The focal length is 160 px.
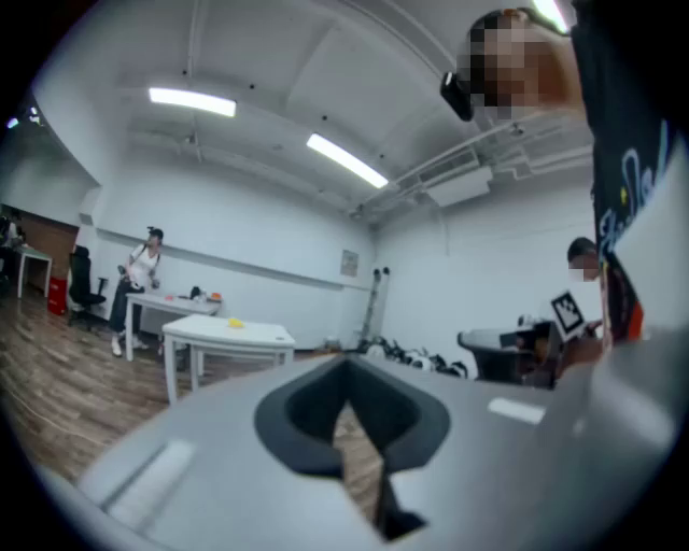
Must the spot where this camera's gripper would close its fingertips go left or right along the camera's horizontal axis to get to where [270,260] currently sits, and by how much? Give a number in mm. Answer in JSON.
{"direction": "left", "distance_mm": 1307}

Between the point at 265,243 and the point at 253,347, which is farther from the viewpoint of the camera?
the point at 265,243

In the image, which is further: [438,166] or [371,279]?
[371,279]

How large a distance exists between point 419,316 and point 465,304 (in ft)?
2.795

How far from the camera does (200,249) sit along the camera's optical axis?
201.4cm

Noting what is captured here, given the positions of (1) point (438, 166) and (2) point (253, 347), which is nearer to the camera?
(2) point (253, 347)

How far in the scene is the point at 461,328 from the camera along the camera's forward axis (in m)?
2.092

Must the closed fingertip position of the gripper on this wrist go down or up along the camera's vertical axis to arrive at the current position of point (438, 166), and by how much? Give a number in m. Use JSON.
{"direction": "up", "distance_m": 1.737}

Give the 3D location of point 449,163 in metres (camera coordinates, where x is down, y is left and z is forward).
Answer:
(-1.716, -1.572, 1.928)

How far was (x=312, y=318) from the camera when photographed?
3.130 metres

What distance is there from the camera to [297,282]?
3.000m

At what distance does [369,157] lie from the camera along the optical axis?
2.248 metres

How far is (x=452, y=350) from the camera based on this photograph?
6.939 ft

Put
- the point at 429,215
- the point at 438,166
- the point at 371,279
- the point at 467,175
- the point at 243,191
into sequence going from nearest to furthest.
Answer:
the point at 467,175 < the point at 438,166 < the point at 243,191 < the point at 429,215 < the point at 371,279

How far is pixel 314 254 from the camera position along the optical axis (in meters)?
3.137

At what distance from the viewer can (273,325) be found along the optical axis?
1.459 metres

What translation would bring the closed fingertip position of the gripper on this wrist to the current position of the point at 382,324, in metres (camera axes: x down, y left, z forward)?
(1.013, -0.791, 3.292)

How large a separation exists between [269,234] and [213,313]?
1.634 metres

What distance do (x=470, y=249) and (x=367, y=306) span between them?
252.0cm

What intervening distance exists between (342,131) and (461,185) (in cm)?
189.8

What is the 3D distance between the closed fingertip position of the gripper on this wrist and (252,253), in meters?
2.877

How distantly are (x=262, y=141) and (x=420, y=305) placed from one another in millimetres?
3885

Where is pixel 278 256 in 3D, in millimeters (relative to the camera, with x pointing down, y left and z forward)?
(-335, 1194, 2731)

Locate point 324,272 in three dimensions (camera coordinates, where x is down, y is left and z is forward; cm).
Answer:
(-5.6, 43.0, 323.7)

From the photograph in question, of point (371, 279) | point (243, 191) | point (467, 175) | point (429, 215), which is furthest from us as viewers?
point (371, 279)

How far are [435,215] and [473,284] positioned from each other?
59.05 inches

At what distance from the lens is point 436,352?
2317mm
